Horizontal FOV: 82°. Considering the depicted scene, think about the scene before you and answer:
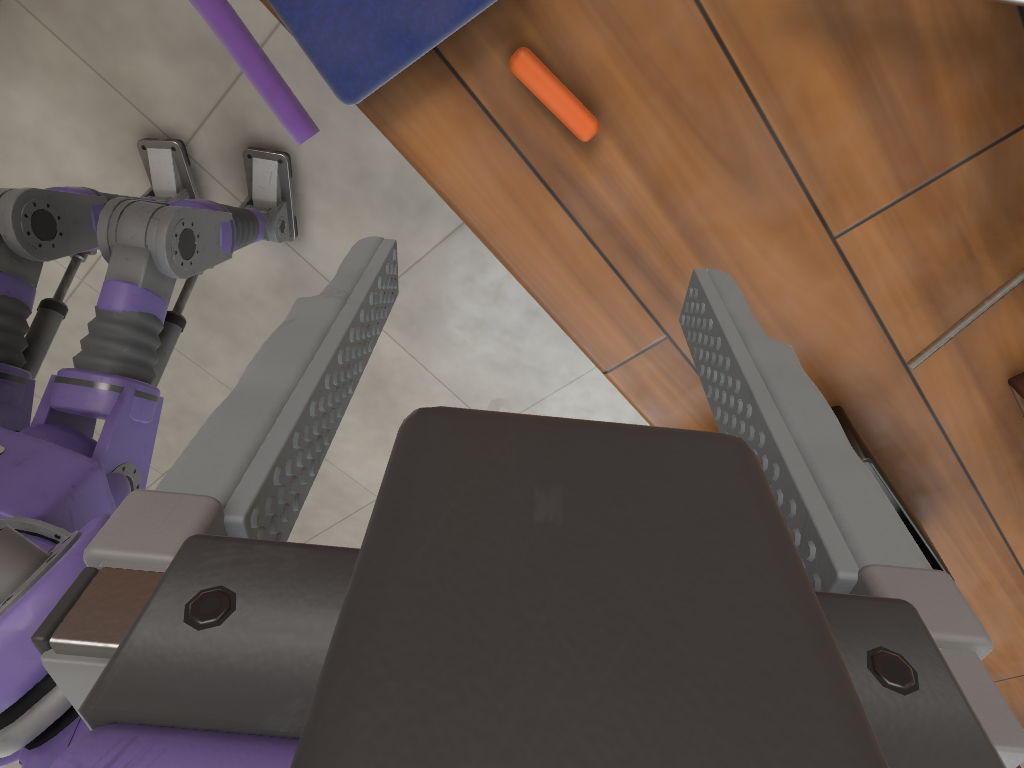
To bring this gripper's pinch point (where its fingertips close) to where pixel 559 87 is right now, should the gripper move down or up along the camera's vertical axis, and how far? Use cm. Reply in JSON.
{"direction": "up", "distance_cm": 13.3}

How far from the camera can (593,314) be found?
0.422 m

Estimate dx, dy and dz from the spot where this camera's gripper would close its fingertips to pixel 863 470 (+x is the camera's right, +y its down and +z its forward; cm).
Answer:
(5.0, 4.3, -6.8)

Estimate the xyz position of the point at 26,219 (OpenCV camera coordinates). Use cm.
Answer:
(-64.8, -21.9, 78.5)

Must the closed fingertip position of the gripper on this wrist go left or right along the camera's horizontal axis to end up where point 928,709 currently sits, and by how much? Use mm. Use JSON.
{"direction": "right", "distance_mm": 31}

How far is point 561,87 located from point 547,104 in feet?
0.037

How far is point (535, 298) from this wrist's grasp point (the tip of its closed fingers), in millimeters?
256

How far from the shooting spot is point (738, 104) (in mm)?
332

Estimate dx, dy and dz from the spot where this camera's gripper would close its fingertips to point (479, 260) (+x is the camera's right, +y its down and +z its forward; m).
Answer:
(-0.076, -0.228, 1.059)

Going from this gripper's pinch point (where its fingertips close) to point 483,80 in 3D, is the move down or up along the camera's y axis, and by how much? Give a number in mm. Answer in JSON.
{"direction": "up", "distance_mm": 143}

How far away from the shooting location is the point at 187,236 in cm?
80.9

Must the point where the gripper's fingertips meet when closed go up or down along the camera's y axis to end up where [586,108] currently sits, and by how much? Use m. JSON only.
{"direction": "up", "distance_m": 0.127}

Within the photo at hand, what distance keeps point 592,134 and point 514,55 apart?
0.195 feet

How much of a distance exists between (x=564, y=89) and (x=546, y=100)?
0.011 meters

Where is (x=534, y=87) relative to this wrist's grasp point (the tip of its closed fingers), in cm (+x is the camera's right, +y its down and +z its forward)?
(0.4, -13.3, 15.6)

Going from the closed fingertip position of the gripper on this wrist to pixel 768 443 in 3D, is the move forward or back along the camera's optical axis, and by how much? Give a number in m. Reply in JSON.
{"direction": "back", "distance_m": 0.061}

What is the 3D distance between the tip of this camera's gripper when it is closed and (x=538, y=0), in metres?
0.224

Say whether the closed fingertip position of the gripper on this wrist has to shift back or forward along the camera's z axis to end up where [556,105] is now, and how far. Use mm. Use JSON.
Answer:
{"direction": "forward", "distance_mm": 160}

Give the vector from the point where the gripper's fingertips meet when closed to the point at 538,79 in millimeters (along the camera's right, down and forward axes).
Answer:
(6, -136, 153)

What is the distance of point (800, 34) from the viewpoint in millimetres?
309
